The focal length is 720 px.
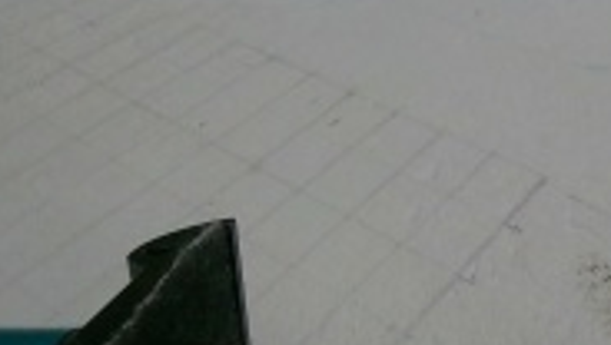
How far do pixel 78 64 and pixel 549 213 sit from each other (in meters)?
0.18

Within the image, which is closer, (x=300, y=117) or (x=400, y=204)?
(x=400, y=204)

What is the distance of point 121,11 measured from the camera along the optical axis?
321mm

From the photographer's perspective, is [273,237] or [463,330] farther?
[273,237]

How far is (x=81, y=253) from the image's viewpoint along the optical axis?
21.8 cm

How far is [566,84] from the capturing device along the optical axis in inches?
9.77

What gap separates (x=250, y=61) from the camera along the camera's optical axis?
28.2 cm

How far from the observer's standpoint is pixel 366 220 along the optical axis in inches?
8.32

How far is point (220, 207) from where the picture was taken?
22.5cm

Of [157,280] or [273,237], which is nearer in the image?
[157,280]

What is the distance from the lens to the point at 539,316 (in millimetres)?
177

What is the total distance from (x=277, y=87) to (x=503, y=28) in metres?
0.09

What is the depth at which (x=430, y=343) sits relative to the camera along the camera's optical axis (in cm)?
17.6

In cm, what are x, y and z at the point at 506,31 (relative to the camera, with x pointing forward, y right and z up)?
(27.8, 7.8, 5.6)

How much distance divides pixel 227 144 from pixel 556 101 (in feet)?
0.37

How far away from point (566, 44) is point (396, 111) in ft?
0.25

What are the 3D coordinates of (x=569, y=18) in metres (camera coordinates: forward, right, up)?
(0.281, 0.106, 0.063)

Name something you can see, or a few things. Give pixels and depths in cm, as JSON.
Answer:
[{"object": "white gridded mat", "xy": [456, 44], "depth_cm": 27.5}]
